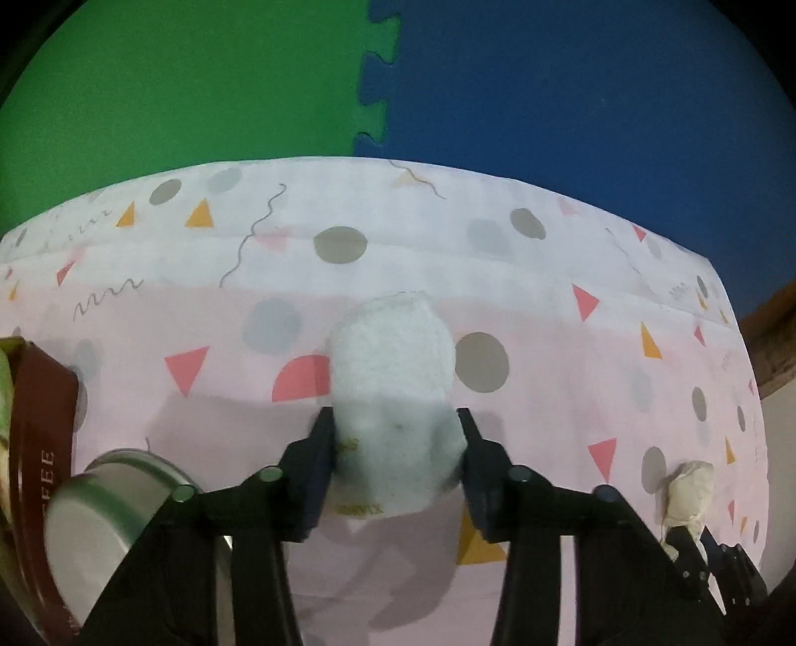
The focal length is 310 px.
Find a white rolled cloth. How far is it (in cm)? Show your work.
Location: (393, 378)
Opposite edges: (331, 404), (452, 407)
Size in the image = sqrt((452 - 331)^2 + (407 - 404)^2) = 121 px
Physical size: about 4.3 cm
Depth = focal length * physical size / size in the image = 310 * 4.3 / 121 = 11.0 cm
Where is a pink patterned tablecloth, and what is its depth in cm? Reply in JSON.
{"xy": [547, 298], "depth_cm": 17.8}
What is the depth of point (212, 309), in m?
0.143
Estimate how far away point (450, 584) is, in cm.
10.1
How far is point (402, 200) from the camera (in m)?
0.196
